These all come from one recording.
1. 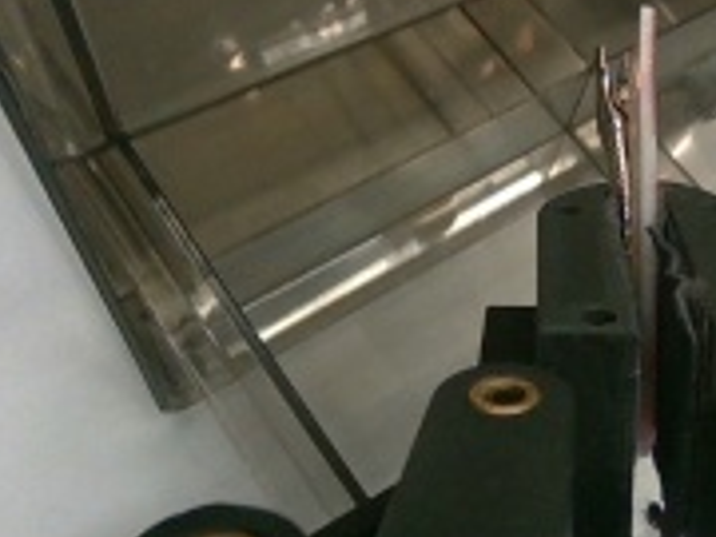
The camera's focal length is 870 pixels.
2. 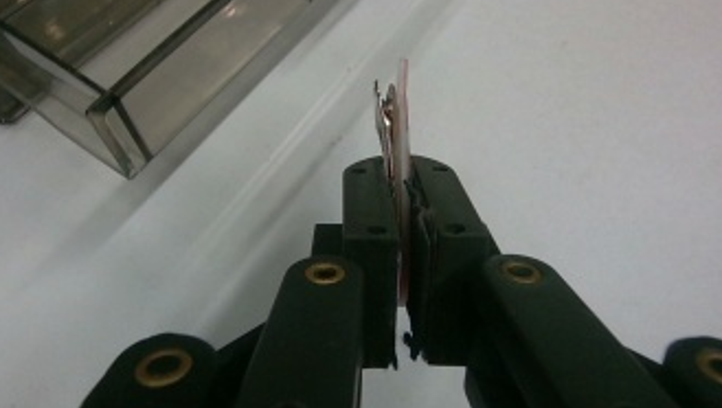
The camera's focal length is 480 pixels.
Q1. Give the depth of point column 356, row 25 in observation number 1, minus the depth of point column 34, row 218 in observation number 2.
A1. -30 millimetres

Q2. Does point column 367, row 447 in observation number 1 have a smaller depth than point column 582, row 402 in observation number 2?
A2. No

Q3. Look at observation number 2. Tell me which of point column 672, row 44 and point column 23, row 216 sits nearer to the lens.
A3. Point column 23, row 216

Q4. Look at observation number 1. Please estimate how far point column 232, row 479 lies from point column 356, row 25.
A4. 87 millimetres

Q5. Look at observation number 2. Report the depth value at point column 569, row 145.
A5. 172 millimetres

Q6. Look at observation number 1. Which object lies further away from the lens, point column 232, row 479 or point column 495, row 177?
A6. Point column 495, row 177

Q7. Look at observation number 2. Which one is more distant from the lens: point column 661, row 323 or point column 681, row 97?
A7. Point column 681, row 97

